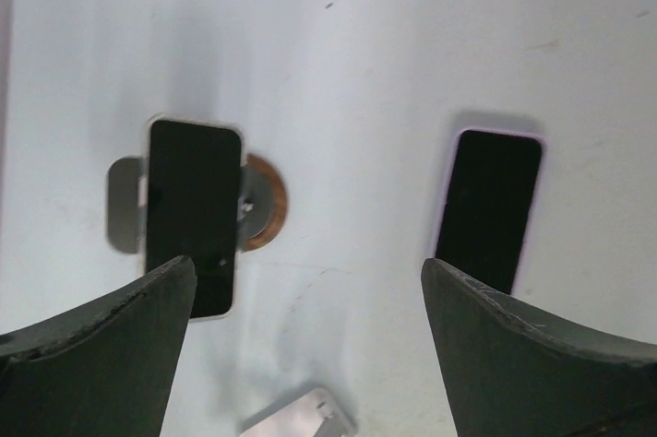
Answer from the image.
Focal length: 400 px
<question>What lateral offset separates the phone @ x=496, y=161 from the gripper's fingertips? I need it in mm.</question>
<answer>right: 159 millimeters</answer>
<question>how far till the fingertips are even with the phone @ x=496, y=161
I need it in mm.</question>
<answer>168 millimeters</answer>
